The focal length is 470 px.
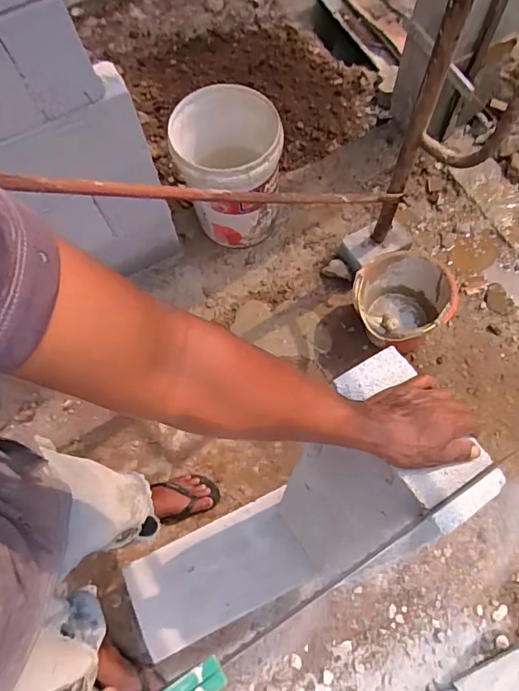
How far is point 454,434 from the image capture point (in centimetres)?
46.0

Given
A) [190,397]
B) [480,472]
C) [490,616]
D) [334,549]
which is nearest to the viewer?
[190,397]

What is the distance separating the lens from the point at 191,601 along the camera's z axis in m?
1.00

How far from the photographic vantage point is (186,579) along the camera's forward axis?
101.4cm

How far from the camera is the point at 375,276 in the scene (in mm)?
1449

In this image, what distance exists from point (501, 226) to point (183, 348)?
5.569 feet

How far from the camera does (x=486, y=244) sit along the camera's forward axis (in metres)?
1.65

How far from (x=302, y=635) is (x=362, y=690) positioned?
185 millimetres

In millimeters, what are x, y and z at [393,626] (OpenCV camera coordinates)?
(343, 719, 1132)

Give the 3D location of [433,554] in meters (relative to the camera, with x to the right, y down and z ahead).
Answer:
(0.462, 0.556, 1.183)

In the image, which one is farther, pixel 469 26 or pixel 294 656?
pixel 469 26

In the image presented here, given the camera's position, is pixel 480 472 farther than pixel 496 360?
No

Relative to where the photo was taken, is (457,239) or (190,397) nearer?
(190,397)

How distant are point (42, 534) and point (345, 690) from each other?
3.096 ft

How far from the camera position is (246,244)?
1.72 meters

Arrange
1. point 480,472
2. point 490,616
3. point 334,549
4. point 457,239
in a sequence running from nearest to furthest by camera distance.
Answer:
point 480,472
point 334,549
point 490,616
point 457,239

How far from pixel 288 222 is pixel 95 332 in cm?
153.4

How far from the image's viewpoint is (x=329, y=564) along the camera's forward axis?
96.2 cm

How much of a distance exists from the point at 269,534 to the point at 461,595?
541 millimetres

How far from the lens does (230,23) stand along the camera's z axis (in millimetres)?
2340

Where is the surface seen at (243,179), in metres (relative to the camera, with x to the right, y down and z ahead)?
(-0.041, -0.471, 1.388)

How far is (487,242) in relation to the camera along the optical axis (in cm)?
165.4

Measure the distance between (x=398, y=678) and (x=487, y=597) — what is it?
0.30 meters
